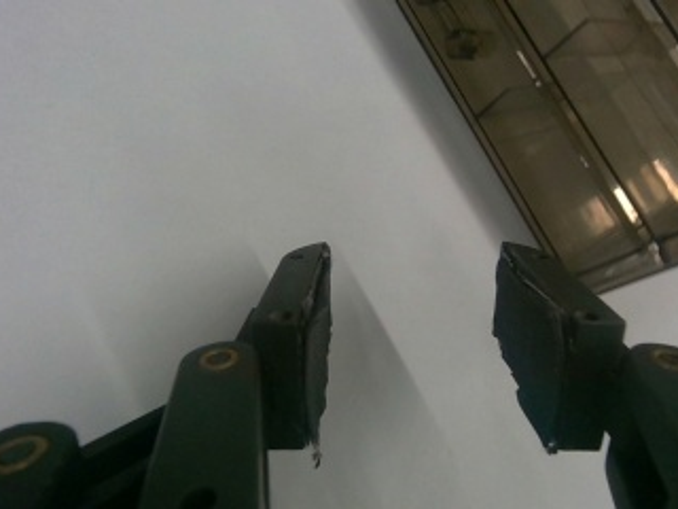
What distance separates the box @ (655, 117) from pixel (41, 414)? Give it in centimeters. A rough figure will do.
~18 cm

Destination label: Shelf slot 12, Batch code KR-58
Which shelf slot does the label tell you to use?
Shelf slot 12

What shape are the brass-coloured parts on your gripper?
Round, like rings

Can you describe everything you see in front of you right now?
My two dark gripper fingers are held apart above a plain white surface. In the upper right is part of a see-through, brownish container with straight edges and inner dividing lines. Soft shadows fall across the white surface.

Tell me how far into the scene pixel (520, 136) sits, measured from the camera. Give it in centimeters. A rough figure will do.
~17 cm

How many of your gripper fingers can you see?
I can see two gripper fingers.

